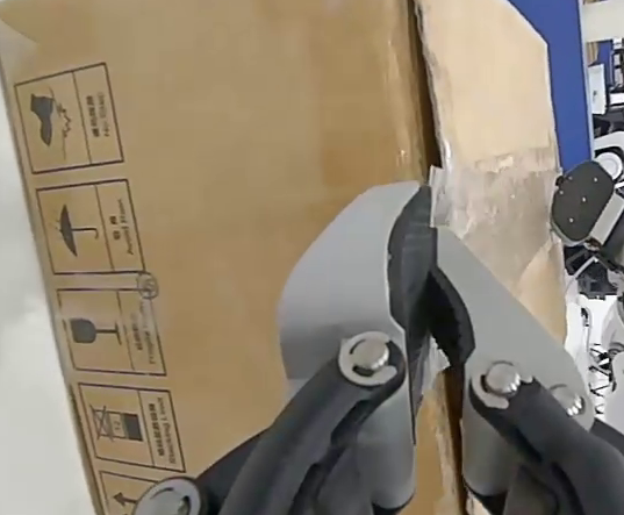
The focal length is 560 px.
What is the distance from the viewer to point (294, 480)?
0.076 meters

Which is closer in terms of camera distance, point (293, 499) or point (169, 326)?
point (293, 499)

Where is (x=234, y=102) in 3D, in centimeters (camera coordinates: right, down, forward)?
(-2.3, -4.7, 17.5)

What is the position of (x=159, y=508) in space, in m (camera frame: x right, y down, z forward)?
(-0.020, 0.033, 0.079)

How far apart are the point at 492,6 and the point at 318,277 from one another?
19.0 centimetres

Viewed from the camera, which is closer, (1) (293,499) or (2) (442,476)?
(1) (293,499)

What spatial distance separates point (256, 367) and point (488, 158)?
0.119m

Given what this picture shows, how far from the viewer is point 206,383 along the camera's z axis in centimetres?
20.7

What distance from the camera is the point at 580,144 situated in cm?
106.3

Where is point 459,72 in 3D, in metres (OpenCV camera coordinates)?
(0.049, -0.063, 0.181)

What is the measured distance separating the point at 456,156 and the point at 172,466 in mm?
155

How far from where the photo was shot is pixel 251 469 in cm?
7.9

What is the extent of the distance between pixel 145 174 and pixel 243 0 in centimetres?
6.8

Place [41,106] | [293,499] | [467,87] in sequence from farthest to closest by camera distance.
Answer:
[41,106] > [467,87] > [293,499]

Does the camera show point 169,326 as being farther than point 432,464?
Yes

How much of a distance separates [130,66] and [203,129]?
0.035 meters

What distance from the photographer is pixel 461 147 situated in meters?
0.182

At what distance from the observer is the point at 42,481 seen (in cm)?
23.3

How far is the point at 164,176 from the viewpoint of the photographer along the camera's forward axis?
0.643ft

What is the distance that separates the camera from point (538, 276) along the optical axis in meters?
0.331

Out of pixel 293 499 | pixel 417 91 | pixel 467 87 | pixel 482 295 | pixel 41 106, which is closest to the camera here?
pixel 293 499

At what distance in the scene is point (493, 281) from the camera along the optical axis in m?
0.110

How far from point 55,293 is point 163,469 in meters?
0.079
